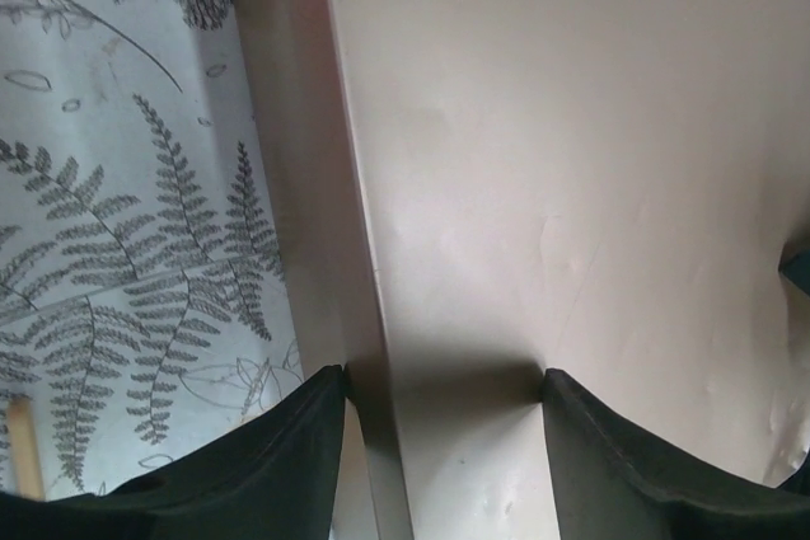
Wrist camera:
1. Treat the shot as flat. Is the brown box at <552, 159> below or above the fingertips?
Above
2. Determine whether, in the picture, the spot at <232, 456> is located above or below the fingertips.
Below
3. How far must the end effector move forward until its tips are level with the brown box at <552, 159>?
3.5 cm
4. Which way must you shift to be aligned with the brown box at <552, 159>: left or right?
Right
